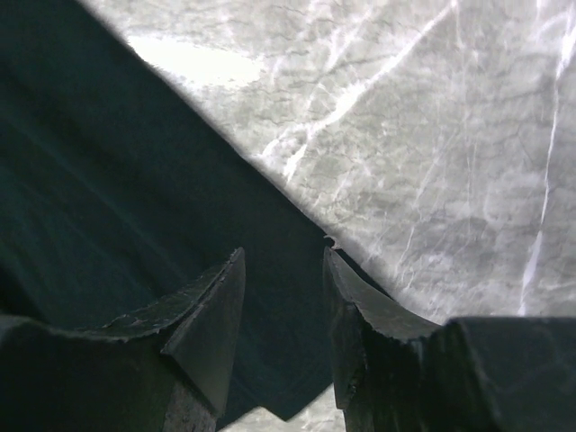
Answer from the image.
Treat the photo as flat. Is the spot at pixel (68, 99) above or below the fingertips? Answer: Above
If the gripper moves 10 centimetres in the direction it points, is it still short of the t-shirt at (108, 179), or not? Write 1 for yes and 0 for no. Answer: 0
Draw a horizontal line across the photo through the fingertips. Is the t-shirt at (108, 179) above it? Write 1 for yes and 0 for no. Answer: 1
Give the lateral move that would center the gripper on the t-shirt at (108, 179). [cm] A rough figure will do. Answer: Left: 11 centimetres
